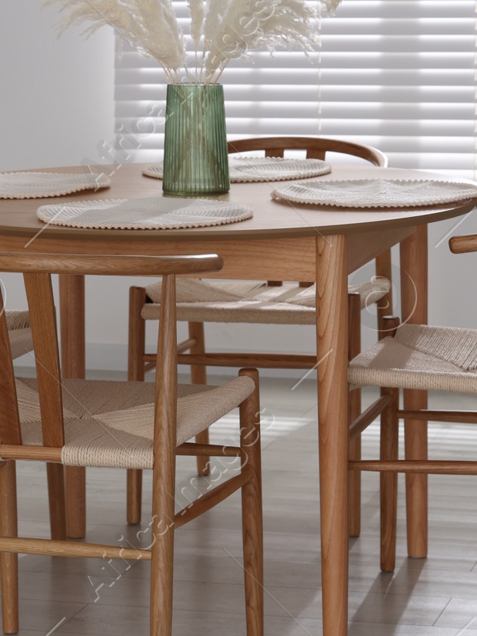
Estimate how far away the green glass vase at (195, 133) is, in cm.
337.9
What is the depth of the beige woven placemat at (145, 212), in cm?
309.8
